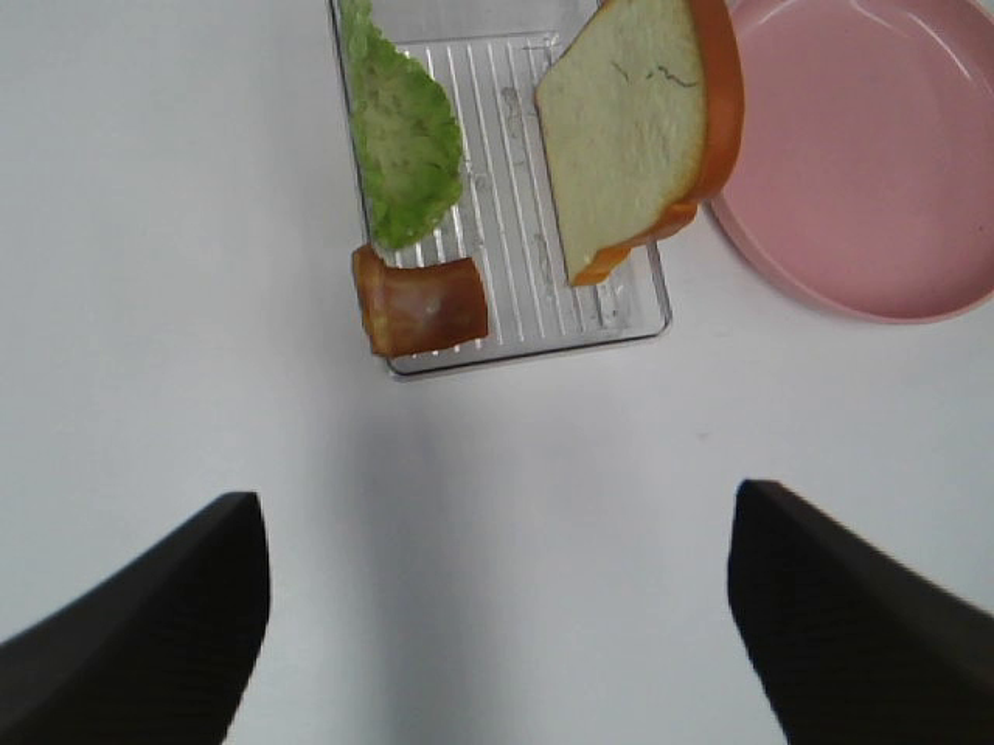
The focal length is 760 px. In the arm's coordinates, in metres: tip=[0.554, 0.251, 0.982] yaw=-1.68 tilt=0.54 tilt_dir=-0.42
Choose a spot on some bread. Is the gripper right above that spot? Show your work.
Bread: at (640, 104)
Going straight down, the gripper lands at: (388, 480)
Offset right in the image ≈ 0.092 m
Offset up in the image ≈ 0.156 m
Image right, in the arm's axes = (cos(yaw), sin(yaw)) = (cos(-1.68), sin(-1.68)) = (-0.109, -0.994)
Image up, in the arm's axes = (-sin(yaw), cos(yaw)) = (0.994, -0.109)
Move = offset right × image right + offset up × image up = 0.092 × (-0.109, -0.994) + 0.156 × (0.994, -0.109) = (0.145, -0.108) m
New position = tip + move = (0.554, 0.251) + (0.145, -0.108) = (0.699, 0.143) m
Distance to move = √(0.145² + (-0.108)²) = 0.181 m
Lined up (within 0.02 m)? 0.181 ≥ 0.02, so no
